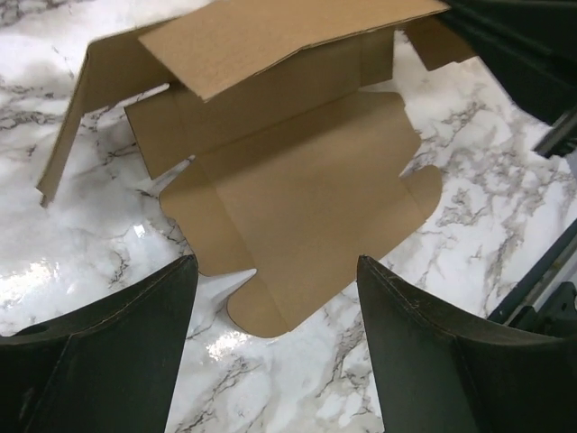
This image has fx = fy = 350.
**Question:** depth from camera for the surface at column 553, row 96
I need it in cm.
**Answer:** About 16.2 cm from the camera.

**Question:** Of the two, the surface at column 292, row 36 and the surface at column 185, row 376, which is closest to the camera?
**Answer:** The surface at column 292, row 36 is the nearer one.

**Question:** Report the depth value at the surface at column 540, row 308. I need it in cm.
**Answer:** It's about 42.2 cm away.

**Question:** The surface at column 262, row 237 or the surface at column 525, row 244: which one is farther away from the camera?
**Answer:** Looks like the surface at column 525, row 244.

